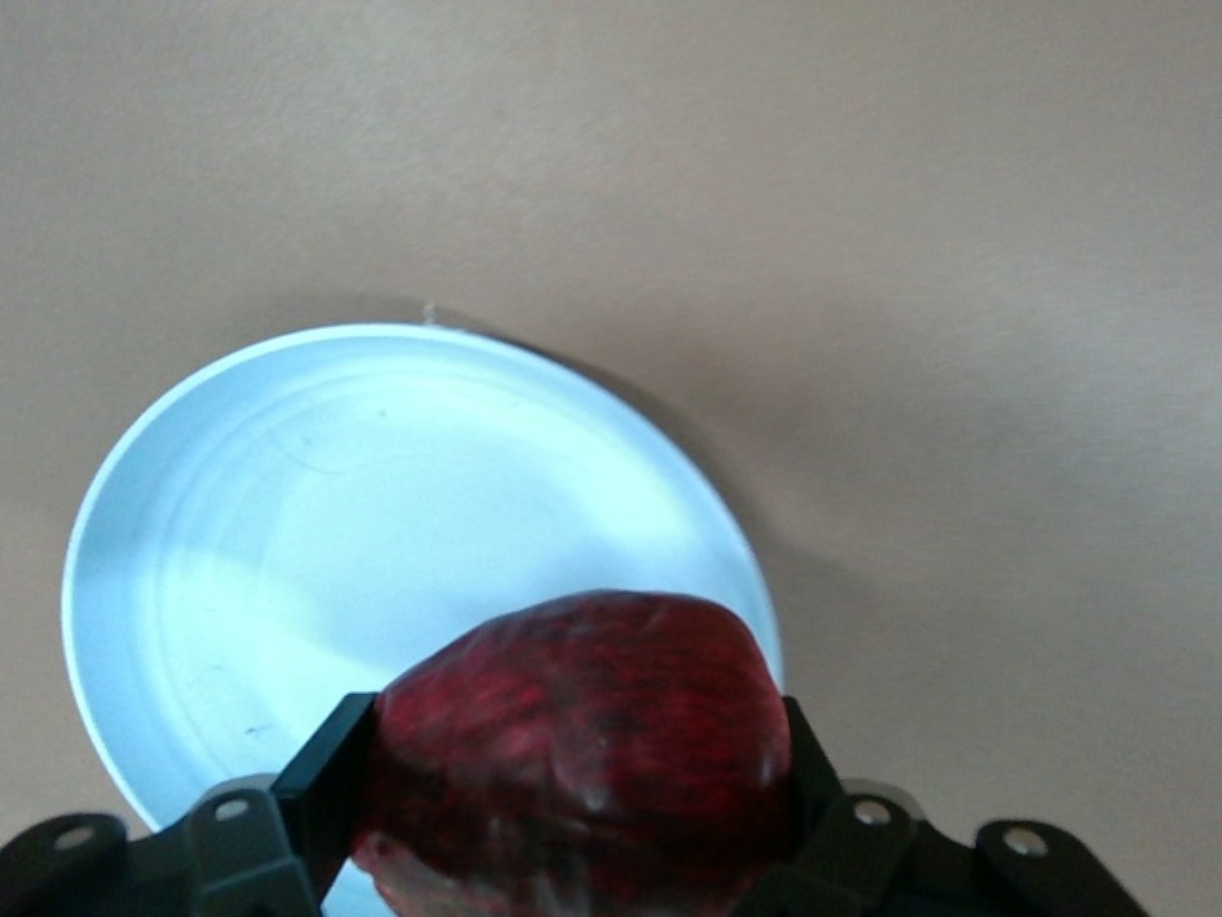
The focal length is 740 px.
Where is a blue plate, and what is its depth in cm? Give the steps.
Location: (346, 495)
Edge pixels: (64, 618), (698, 471)
Size in pixels = √((698 - 64)² + (618 - 471)²) = 651 px
Physical size ≈ 17.5 cm
Distance from the camera = focal length · physical size / size in pixels = 740 · 17.5 / 651 = 19.9 cm
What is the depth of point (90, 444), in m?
0.213
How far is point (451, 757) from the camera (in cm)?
12.4
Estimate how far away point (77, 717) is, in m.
0.241
